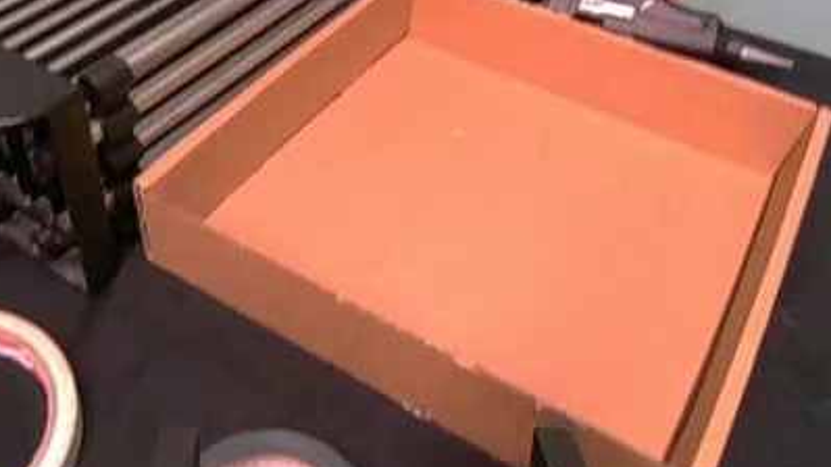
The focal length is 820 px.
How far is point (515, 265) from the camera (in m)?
0.317
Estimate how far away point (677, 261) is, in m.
0.323
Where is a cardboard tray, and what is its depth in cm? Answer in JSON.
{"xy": [525, 215], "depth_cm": 33.8}
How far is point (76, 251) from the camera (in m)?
0.307
